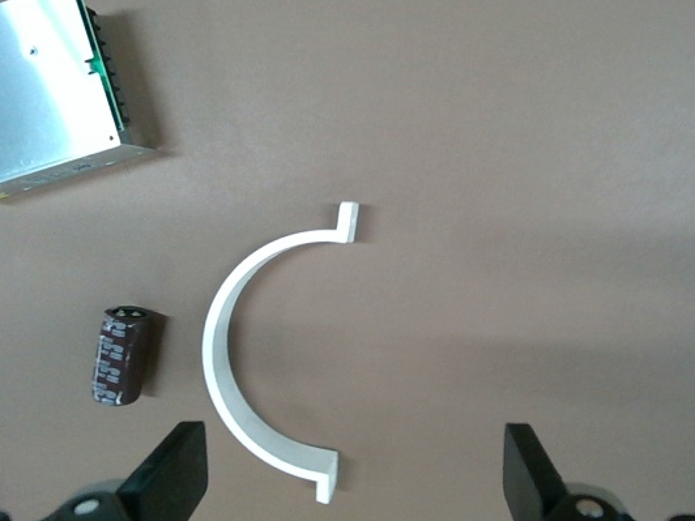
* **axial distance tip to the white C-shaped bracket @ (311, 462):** 16.7 cm
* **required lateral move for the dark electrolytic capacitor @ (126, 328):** Left
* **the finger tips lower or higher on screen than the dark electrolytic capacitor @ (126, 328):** Lower
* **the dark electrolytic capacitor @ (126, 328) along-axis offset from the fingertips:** 16.4 cm
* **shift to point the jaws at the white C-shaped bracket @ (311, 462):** 4.1 cm to the left and 9.0 cm down
